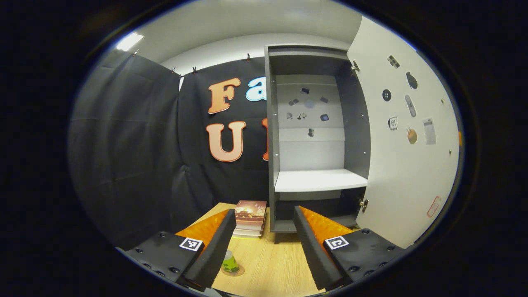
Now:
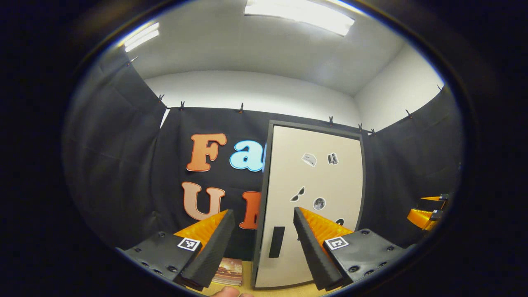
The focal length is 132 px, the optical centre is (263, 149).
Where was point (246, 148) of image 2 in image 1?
[259, 83]
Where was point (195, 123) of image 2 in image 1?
[209, 78]
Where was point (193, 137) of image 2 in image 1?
[210, 87]
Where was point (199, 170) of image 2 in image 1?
[220, 110]
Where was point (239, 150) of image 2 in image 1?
[253, 86]
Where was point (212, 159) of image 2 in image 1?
[230, 98]
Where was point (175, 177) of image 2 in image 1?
[199, 125]
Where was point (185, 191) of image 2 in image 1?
[210, 133]
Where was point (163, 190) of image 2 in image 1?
[189, 139]
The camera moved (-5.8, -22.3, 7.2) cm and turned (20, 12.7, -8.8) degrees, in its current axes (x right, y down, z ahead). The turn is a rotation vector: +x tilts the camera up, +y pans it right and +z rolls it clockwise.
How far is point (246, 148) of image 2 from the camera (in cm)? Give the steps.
Same point in image 1: (259, 83)
Lens distortion: too large to triangulate
Estimated depth ≈ 91.0 cm
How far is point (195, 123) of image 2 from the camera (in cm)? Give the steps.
Same point in image 1: (209, 78)
Lens distortion: too large to triangulate
Estimated depth ≈ 95.9 cm
